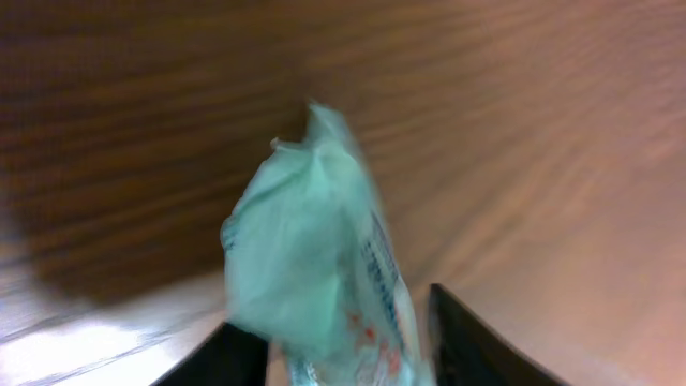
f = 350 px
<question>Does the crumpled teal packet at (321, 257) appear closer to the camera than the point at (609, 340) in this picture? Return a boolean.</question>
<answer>True</answer>
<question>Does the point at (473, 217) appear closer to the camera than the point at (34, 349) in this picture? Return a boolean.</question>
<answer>False</answer>
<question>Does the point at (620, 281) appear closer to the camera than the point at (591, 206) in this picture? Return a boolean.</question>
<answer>False</answer>
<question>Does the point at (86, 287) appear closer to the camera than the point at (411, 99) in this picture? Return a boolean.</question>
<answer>True</answer>
